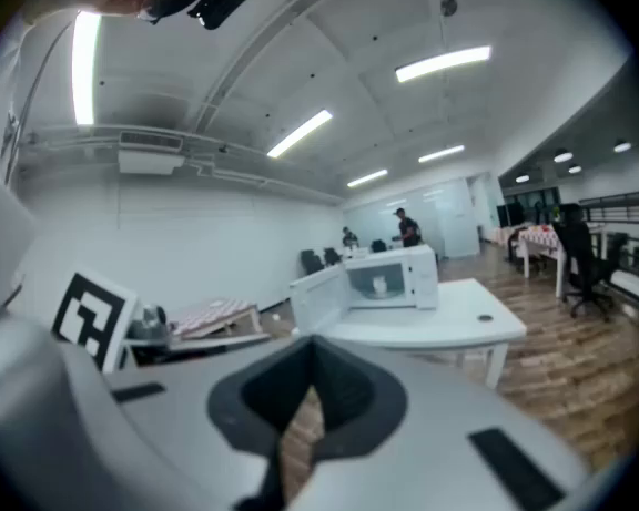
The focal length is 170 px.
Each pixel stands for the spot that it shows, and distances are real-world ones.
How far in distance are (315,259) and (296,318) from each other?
3321 millimetres

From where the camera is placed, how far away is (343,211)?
21.644ft

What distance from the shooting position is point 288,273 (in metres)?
4.005

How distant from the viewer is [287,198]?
448.7 cm

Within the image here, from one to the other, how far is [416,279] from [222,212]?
3.458 m

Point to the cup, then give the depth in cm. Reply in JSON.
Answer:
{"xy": [378, 286], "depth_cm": 85.3}

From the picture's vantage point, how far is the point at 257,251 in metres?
3.464

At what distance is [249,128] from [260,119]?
0.310 meters

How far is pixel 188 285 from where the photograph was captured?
2.292 meters

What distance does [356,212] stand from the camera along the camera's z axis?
6225 millimetres

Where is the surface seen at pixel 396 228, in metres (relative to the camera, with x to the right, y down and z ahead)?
(2.590, -0.890, 5.321)

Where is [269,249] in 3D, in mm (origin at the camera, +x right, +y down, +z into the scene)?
(-1147, -128, 3684)

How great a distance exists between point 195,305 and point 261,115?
10.798 ft

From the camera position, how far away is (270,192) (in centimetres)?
403.4

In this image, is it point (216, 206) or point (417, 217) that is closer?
point (216, 206)

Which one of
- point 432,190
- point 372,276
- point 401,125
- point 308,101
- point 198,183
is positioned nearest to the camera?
point 372,276

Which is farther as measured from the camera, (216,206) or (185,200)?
(216,206)

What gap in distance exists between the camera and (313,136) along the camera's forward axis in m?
3.545
